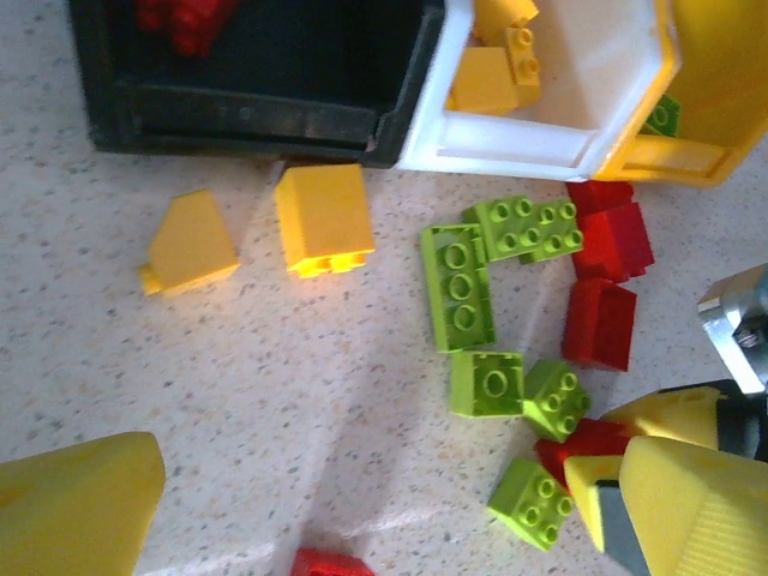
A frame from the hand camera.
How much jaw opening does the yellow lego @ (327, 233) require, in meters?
0.040 m or so.

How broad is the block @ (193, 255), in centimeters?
That'd be about 2.8 cm.

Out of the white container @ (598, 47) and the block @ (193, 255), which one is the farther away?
The white container is deeper.

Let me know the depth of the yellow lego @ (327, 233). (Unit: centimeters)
About 19.1 cm from the camera.

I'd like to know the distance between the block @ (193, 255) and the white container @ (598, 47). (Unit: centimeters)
Estimated: 22.5 cm.

